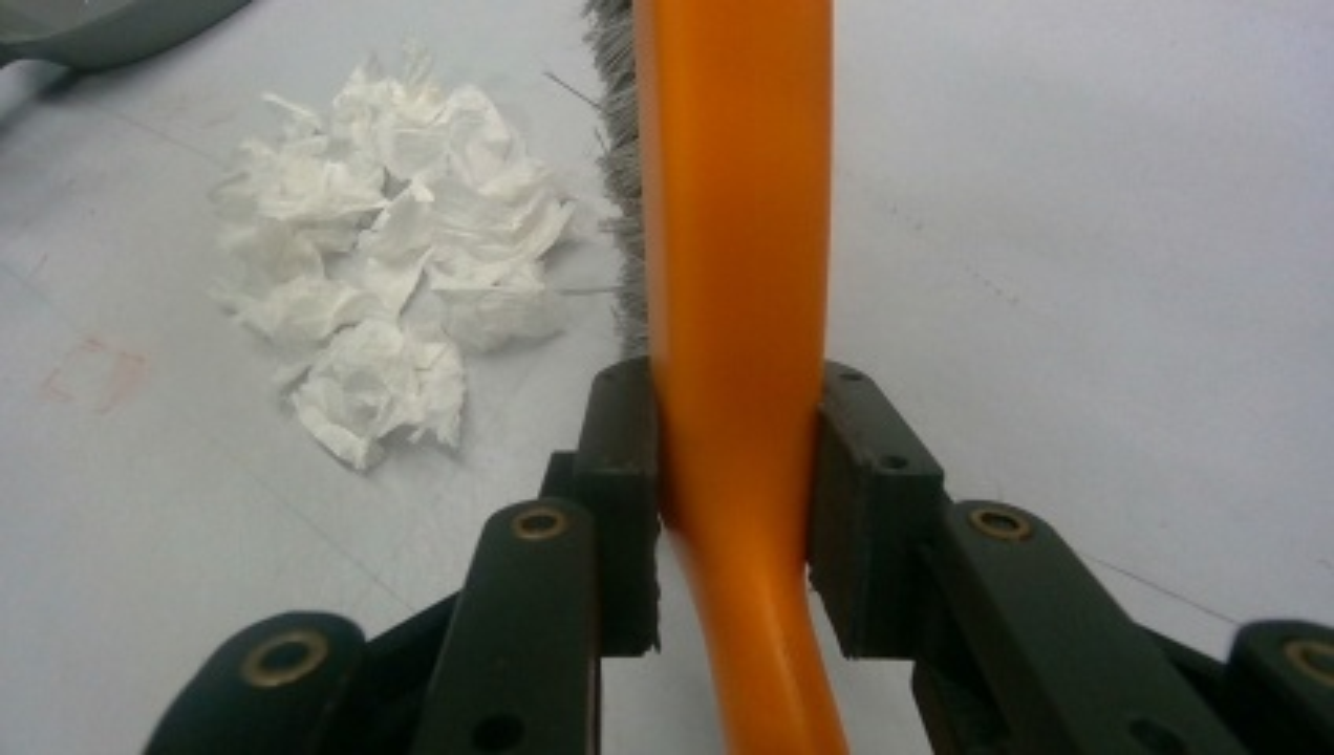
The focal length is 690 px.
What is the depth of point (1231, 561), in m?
0.137
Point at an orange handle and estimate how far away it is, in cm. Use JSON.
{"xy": [734, 55], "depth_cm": 7.9}
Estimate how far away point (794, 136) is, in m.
0.081
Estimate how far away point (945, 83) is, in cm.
21.8
